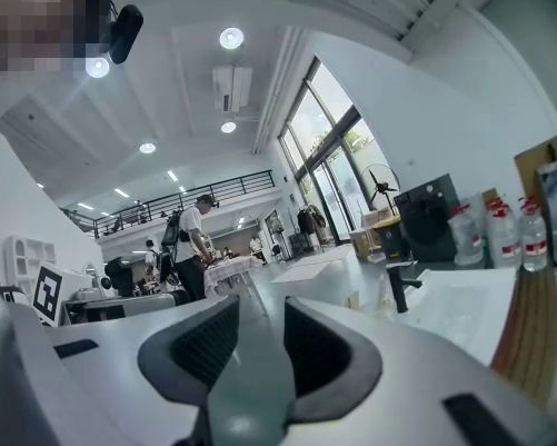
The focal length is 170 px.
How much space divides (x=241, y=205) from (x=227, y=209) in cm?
57.8

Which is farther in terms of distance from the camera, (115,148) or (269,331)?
(115,148)

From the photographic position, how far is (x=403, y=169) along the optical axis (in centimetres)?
225.6

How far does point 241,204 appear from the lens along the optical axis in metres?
6.258

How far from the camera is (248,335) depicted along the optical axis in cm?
155.7

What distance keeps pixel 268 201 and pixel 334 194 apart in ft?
9.778

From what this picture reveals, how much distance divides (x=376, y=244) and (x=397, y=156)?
56.05 inches

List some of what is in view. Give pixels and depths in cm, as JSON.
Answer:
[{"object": "faucet", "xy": [396, 275], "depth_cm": 49.3}]

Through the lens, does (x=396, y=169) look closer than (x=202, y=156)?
Yes

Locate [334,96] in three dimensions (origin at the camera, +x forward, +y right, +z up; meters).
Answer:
(3.164, 1.307, 2.805)

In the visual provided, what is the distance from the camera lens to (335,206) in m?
4.548

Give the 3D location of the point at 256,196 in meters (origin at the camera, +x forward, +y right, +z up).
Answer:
(6.414, -0.856, 1.038)

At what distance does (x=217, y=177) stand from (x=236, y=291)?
4686 millimetres

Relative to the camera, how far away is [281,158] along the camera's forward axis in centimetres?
595.5

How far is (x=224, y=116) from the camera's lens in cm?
526.2

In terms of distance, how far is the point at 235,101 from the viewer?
4.309 metres

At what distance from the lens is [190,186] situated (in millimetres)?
6469
